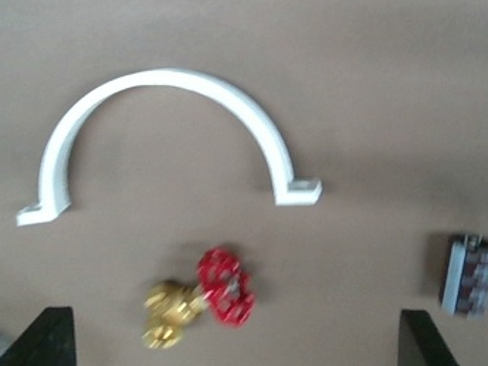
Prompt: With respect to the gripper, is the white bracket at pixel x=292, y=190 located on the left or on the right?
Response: right

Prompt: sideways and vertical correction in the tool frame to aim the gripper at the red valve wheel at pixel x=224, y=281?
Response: left by 19 mm, down by 49 mm

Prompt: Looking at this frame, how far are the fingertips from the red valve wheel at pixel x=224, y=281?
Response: 188 mm

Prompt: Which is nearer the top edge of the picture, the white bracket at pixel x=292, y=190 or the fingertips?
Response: the white bracket at pixel x=292, y=190

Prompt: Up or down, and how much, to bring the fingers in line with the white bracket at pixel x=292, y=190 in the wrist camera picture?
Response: up by 9 mm

